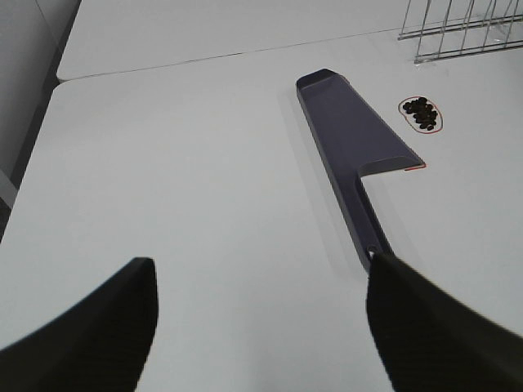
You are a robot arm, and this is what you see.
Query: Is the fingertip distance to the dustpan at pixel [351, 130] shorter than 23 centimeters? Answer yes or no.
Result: No.
